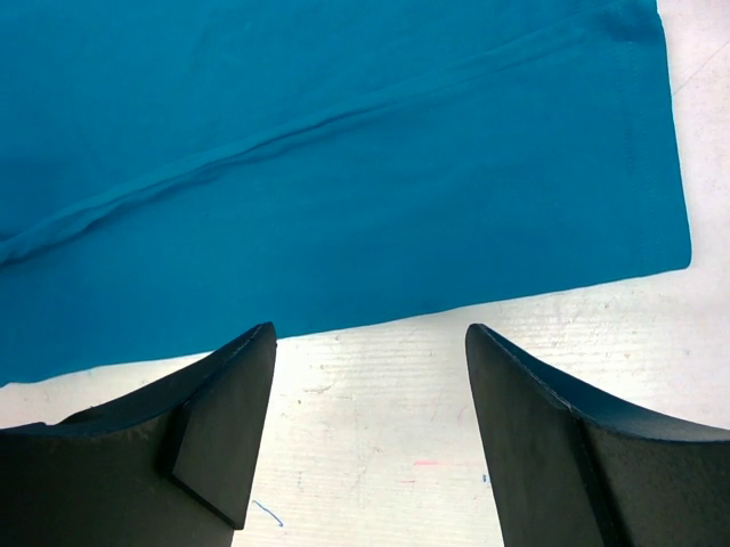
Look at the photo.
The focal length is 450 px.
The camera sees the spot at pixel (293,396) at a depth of 10.4 in.
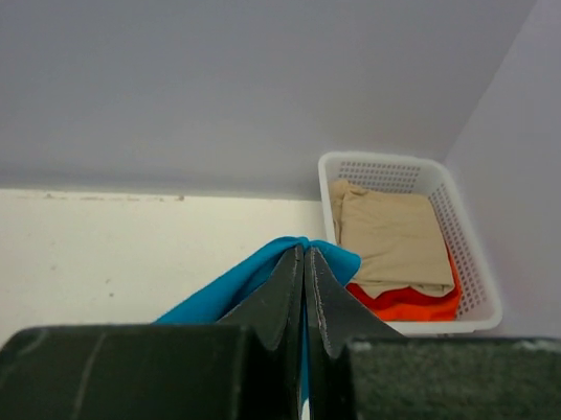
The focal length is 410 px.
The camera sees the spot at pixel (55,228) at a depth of 28.6 in.
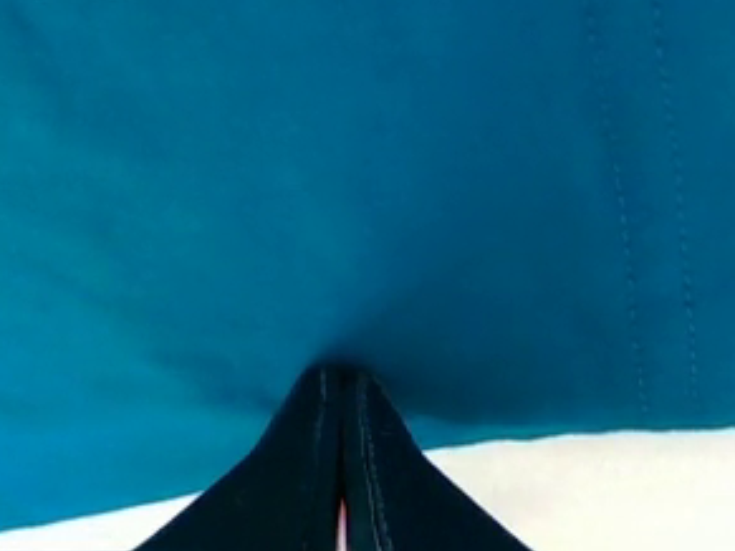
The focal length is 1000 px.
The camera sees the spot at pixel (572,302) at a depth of 5.2 in.
